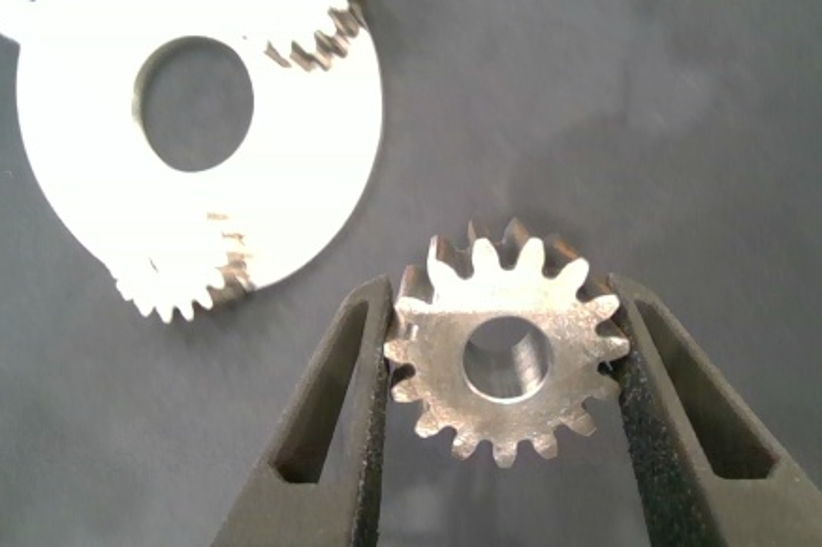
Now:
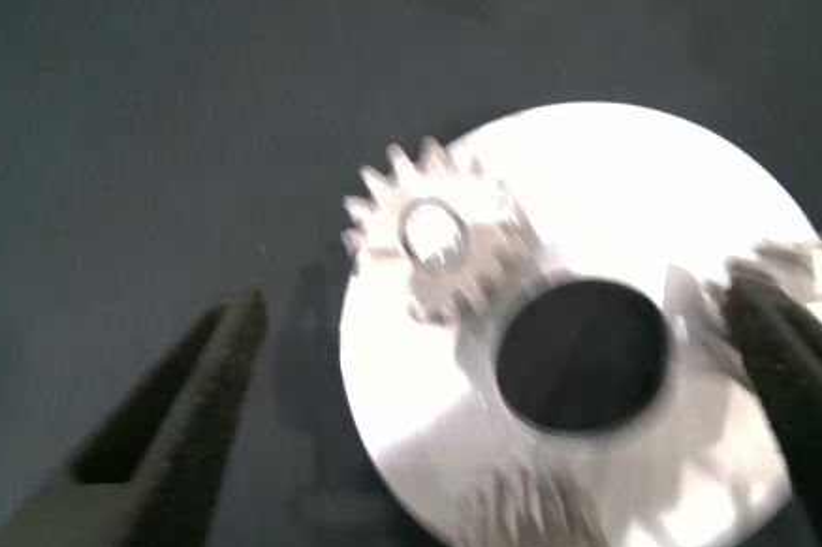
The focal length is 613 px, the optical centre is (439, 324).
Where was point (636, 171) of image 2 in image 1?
out of view
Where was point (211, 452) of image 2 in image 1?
on the gripper
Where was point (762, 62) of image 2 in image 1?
out of view
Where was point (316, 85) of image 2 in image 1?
out of view
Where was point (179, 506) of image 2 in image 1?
on the gripper
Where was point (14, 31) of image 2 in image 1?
out of view
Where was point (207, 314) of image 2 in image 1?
on the gripper
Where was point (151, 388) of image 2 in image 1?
on the gripper
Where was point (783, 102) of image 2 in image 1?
out of view
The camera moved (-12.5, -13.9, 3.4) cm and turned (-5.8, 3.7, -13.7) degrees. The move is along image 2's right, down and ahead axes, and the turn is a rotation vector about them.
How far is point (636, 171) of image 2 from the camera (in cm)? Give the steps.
Same point in image 1: out of view, so can't triangulate
Estimated depth ≈ 15.5 cm
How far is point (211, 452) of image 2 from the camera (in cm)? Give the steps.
Same point in image 1: it moves with the camera, so can't triangulate
Estimated depth ≈ 9.6 cm
